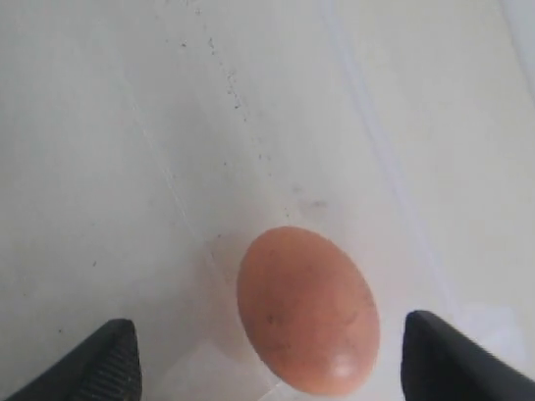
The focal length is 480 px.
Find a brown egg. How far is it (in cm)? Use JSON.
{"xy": [307, 309], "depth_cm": 14.8}
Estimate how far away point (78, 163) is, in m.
0.163
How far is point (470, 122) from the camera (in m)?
0.263
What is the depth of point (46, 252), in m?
0.157
